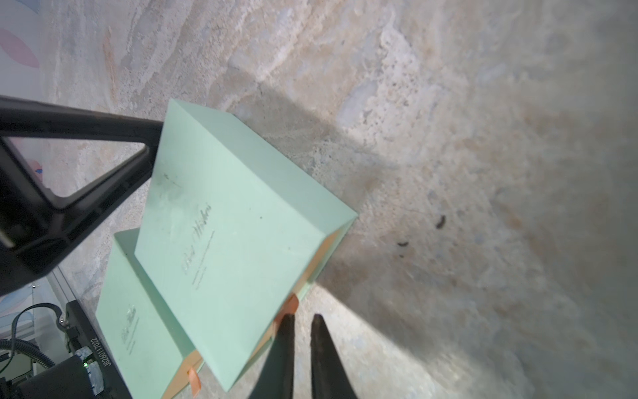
fingertip-to-box at (x=244, y=227) distance:
2 in
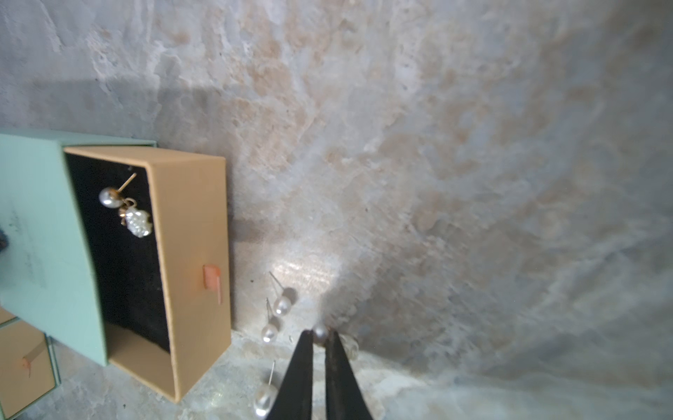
fingertip-to-mint jewelry box at (x=127, y=296) distance:
4 in
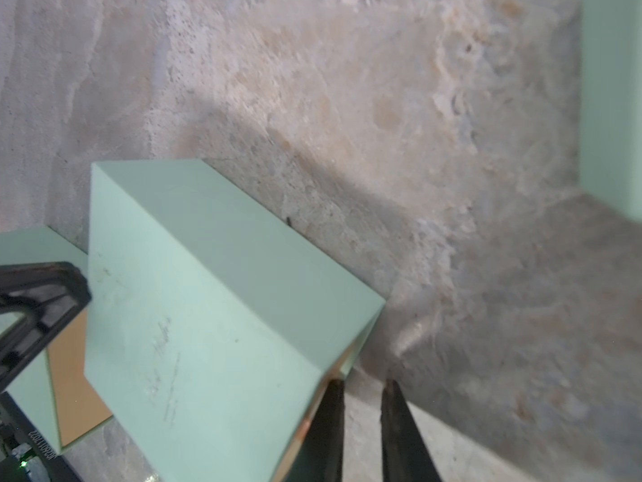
fingertip-to-box at (x=230, y=319) distance:
2 in
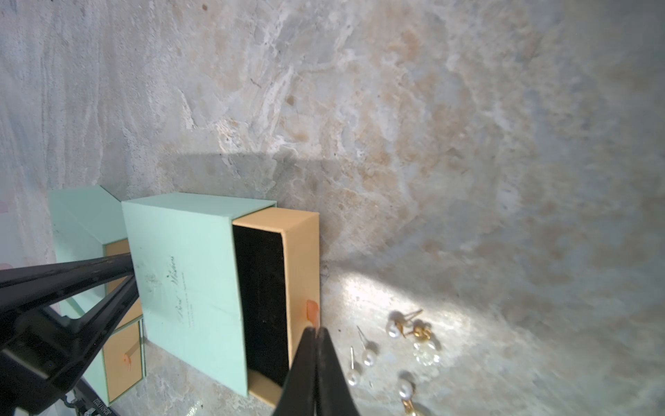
fingertip-to-box at (x=225, y=254) distance:
2 in
